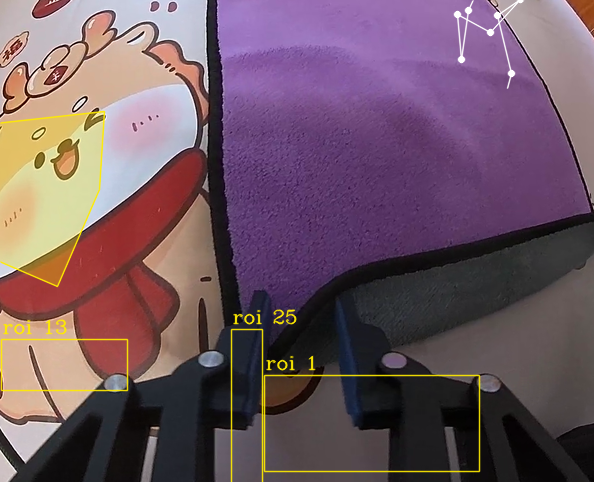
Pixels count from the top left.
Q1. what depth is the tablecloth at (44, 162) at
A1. 5.2 inches

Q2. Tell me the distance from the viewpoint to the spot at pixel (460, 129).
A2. 6.6 inches

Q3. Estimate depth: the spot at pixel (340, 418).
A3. 5.2 inches

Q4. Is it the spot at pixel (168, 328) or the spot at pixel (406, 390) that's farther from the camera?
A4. the spot at pixel (168, 328)

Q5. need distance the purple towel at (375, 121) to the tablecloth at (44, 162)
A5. 7.5 inches

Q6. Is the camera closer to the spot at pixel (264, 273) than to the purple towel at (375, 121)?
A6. yep

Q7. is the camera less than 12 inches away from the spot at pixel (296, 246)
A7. yep

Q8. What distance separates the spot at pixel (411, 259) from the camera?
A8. 5.0 inches

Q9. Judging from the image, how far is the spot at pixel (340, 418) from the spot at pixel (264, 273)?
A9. 3.1 inches

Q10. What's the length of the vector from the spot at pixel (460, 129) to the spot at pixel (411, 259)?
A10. 4.0 inches

